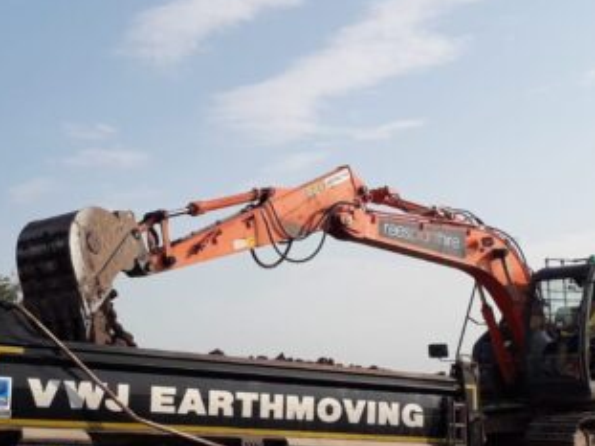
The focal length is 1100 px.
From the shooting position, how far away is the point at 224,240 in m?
12.0

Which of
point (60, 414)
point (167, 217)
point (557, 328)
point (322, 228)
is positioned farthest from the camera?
point (557, 328)

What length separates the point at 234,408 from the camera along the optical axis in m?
10.5

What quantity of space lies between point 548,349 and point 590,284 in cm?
105

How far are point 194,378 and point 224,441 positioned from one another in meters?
0.78

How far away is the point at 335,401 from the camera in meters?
11.5

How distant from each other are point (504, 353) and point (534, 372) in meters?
0.65

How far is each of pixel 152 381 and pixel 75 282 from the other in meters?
1.16

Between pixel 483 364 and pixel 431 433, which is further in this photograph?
pixel 483 364

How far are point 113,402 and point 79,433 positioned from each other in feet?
1.44

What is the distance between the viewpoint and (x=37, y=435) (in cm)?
899

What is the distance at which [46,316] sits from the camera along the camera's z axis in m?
10.1

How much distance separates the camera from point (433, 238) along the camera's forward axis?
14.8 metres

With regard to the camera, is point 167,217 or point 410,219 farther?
point 410,219

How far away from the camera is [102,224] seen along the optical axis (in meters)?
10.4

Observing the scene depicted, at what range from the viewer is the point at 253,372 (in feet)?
35.2

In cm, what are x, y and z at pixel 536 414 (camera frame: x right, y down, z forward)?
(331, 267, 1546)

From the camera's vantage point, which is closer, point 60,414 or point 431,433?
point 60,414

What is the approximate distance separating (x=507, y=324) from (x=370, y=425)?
5.01 meters

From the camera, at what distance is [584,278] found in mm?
15641

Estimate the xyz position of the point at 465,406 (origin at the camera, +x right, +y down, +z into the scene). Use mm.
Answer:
(1969, 2165, 13003)

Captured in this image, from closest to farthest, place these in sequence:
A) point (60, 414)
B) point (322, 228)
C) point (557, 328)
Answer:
point (60, 414), point (322, 228), point (557, 328)

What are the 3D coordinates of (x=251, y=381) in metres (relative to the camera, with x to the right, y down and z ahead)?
(-0.45, 1.56, 10.72)
